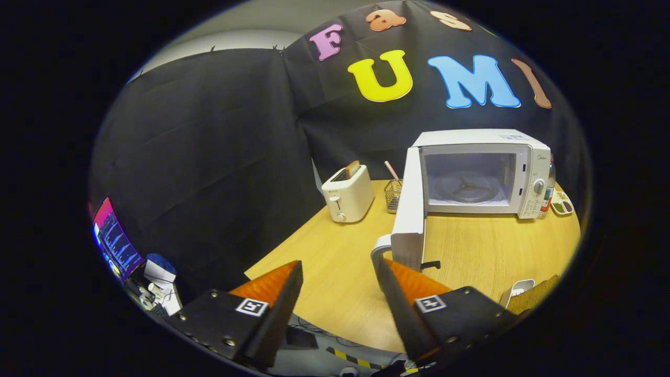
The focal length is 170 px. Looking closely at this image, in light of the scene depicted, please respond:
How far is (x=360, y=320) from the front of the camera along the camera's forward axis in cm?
25.4

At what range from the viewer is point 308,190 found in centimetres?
103.5

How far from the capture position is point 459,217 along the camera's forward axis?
1.398 ft

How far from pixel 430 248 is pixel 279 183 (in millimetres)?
782

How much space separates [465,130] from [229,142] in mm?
1001

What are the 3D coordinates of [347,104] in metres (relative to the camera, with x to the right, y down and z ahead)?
(0.040, -0.539, 0.777)

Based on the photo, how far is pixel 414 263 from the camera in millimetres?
172

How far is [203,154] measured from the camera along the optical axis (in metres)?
0.55

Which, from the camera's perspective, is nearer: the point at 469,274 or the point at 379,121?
the point at 469,274

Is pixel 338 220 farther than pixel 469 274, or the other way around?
pixel 338 220

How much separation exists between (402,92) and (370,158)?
1.419 feet

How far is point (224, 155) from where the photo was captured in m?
0.64

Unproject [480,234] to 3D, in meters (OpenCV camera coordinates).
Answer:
(0.373, 0.120, 0.330)

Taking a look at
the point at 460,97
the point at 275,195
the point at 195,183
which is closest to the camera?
the point at 460,97

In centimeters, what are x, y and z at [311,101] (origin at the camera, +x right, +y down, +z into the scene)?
(-17.2, -63.6, 86.6)

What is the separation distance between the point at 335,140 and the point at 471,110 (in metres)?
0.74

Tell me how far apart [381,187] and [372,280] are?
0.53 m

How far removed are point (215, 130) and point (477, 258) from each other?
106.3cm

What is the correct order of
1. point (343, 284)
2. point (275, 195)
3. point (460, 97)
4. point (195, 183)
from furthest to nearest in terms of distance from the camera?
point (275, 195)
point (195, 183)
point (460, 97)
point (343, 284)

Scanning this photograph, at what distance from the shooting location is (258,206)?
0.79 metres

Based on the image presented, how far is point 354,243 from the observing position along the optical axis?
497mm

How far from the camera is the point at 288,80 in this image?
0.82m
